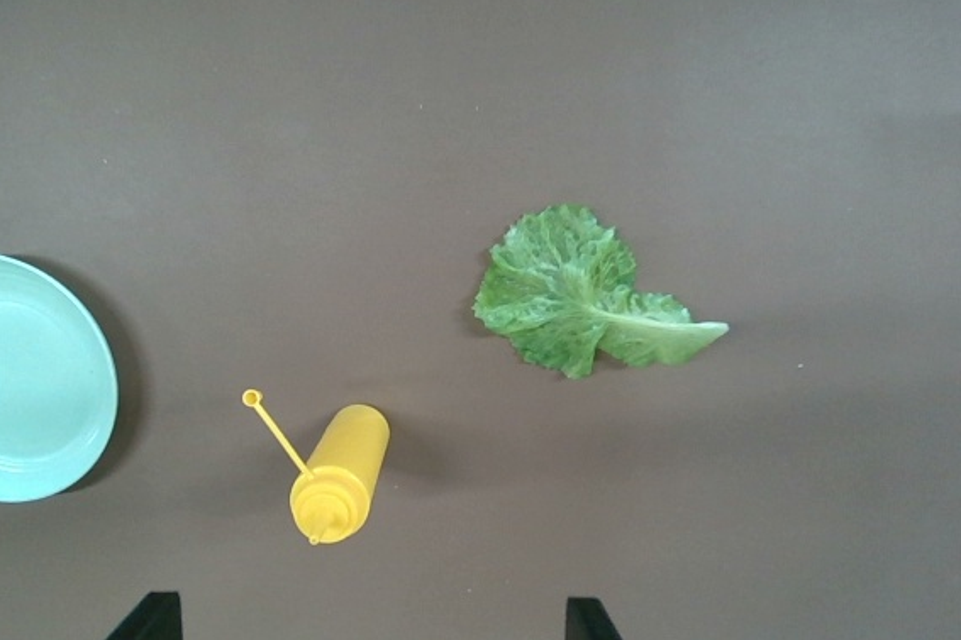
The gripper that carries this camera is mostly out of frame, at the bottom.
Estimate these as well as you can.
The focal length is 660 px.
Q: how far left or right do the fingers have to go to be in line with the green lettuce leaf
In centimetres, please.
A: right: 12.9 cm
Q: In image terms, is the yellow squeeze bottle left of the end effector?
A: yep
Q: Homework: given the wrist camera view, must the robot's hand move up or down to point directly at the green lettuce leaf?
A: up
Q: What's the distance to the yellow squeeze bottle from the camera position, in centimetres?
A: 38.5 cm
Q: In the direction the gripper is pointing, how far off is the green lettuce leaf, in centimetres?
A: 32.0 cm
